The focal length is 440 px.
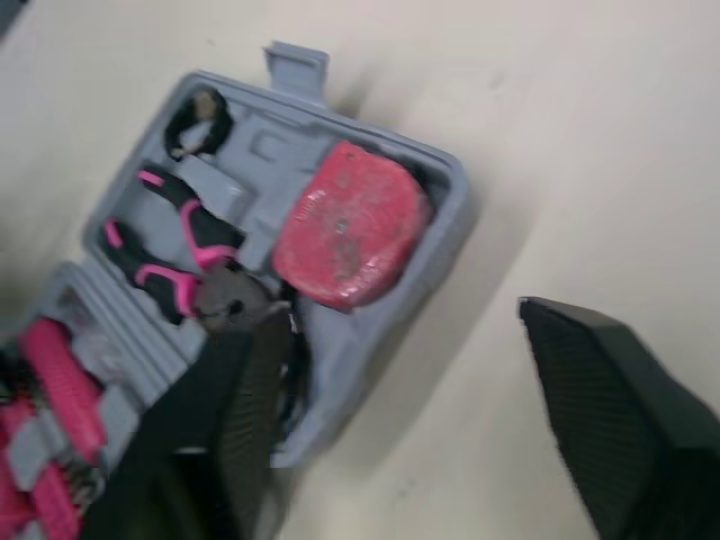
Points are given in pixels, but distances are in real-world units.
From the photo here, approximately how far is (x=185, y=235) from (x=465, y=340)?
148mm

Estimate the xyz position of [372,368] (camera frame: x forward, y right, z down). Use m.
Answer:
(0.152, 0.004, 0.034)

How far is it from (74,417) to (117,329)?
0.146ft

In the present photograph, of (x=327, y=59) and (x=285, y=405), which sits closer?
(x=285, y=405)

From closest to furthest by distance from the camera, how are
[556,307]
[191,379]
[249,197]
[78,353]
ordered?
[191,379]
[556,307]
[249,197]
[78,353]

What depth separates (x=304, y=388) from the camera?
0.156m

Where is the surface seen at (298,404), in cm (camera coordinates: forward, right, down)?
(15.5, -2.1, 4.7)

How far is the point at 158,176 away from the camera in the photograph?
23.7 cm

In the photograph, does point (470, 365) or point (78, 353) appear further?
point (78, 353)

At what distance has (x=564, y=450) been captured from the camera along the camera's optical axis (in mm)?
84

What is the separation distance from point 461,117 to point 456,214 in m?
0.052

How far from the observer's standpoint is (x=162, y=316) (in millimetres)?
200

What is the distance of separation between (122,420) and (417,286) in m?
0.146

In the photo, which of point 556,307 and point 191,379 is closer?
point 191,379

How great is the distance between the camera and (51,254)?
1.021ft

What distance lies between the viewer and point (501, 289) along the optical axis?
0.479 feet

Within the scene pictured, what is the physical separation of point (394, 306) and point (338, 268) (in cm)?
2.4

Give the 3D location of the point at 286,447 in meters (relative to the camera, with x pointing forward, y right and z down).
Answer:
(0.149, -0.025, 0.060)

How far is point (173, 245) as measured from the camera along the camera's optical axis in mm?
222

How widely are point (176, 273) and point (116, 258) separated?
0.054 metres

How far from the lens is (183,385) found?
0.068 m

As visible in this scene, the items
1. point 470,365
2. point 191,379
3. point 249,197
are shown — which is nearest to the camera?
point 191,379

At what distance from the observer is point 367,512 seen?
144mm
